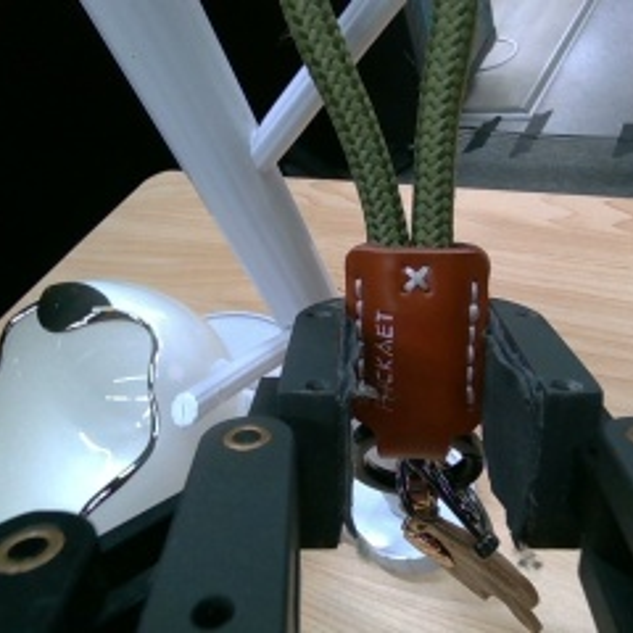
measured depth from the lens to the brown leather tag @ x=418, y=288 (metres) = 0.09
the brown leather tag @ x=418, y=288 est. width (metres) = 0.02
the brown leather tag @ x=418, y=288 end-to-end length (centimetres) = 3
